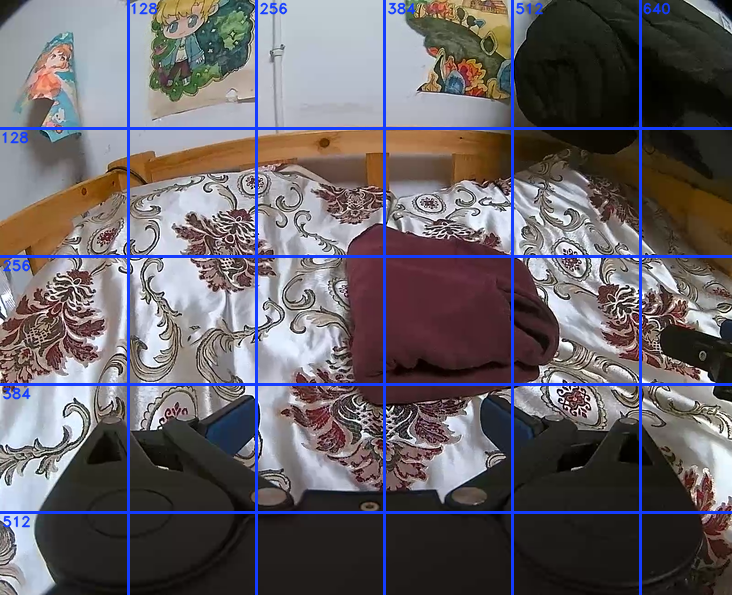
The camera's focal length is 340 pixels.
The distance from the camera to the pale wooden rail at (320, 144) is sixty-two centimetres.
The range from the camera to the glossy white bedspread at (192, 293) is thirty-seven centimetres.
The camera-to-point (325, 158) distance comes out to sixty-four centimetres.
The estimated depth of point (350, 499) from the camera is six centimetres.
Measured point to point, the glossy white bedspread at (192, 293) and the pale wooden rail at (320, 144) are forty-one centimetres apart.
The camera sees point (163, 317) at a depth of thirty-three centimetres.
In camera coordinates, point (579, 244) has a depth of forty-eight centimetres.
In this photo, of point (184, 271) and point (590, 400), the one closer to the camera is point (590, 400).
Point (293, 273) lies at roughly forty-seven centimetres from the camera.
